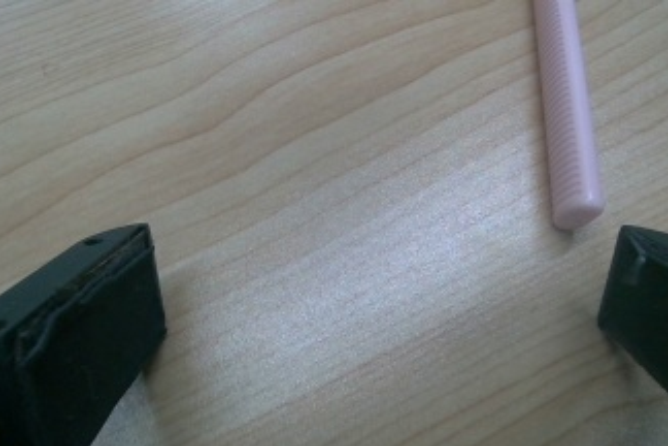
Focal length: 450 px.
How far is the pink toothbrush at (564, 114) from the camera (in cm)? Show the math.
Actual size ≈ 1.2 cm
Endpoints: (542, 116), (591, 112)
Apparent size = sqrt((591 - 542)^2 + (116 - 112)^2) = 49 px
Depth = focal length * actual size / apparent size = 450 * 1.2 / 49 = 11.0 cm
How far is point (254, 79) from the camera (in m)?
0.12
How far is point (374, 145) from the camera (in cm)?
11.5
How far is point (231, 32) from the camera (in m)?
0.13
